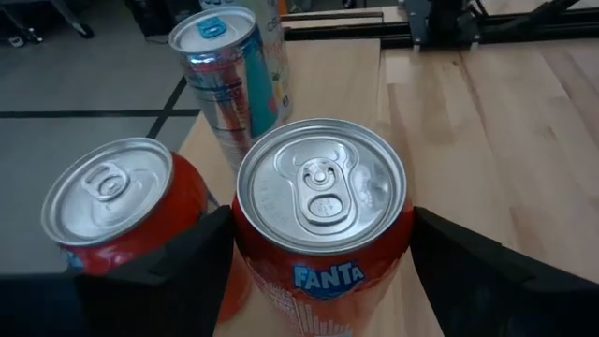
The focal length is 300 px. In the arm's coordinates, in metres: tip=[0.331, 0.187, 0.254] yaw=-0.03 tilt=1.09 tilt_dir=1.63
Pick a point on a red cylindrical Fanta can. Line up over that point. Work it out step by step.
Red cylindrical Fanta can: pixel (322, 220)
Going straight down, the gripper lands at: (329, 224)
Gap right in the image ≈ -0.001 m
Gap up in the image ≈ -0.012 m
Image right, in the arm's axes = (cos(yaw), sin(yaw)) = (cos(-0.03), sin(-0.03)) = (1.000, -0.030)
Image up, in the arm's axes = (-sin(yaw), cos(yaw)) = (0.030, 1.000)
Move = gap right × image right + gap up × image up = -0.001 × (1.000, -0.030) + (-0.012) × (0.030, 1.000) = (-0.001, -0.012) m
Target = tip + move = (0.331, 0.187) + (-0.001, -0.012) = (0.330, 0.175) m
Length of the move = √((-0.001)² + (-0.012)²) = 0.012 m
Lined up already (within 0.02 m)? 0.012 < 0.02, so yes
